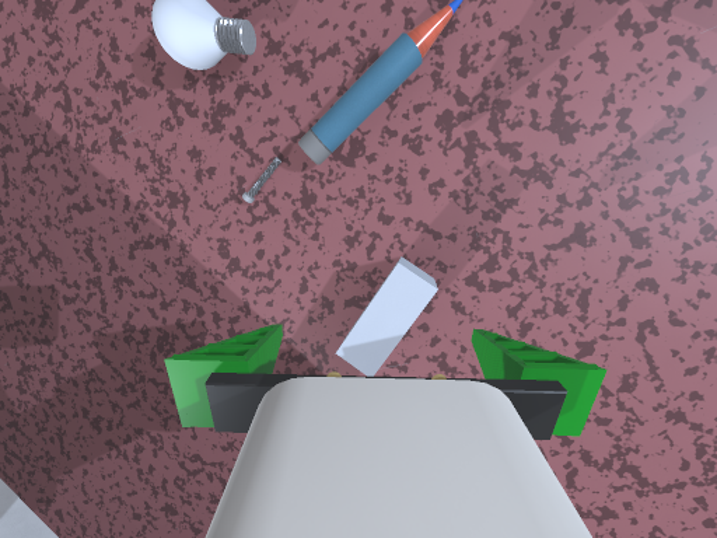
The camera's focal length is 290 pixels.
Out of the block @ column 387, row 317 and the bolt @ column 261, row 181, which is closer in? Answer: The block
Estimate the distance from the camera to the point at column 3, row 297. In m, please. Answer: ~0.265 meters
in the picture how much farther away the marker @ column 374, row 86 is than the point at column 184, row 415
In m, please. Answer: ~0.056 meters
Tell me: the bulb @ column 199, row 32 or the point at column 284, row 346, which is nearer the camera? Answer: The bulb @ column 199, row 32
please estimate depth for the point at column 126, row 306
In m, please. Answer: ~0.240 meters
is the point at column 528, row 289 behind the point at column 30, row 451 depth-wise
Answer yes or no. Answer: No
